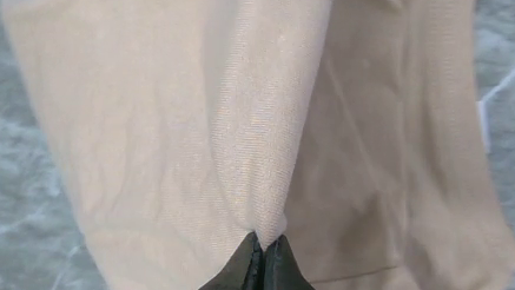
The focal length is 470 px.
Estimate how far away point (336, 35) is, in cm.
25.4
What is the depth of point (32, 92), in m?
0.28
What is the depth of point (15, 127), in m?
0.29
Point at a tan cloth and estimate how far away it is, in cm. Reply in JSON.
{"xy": [177, 63], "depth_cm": 26.3}
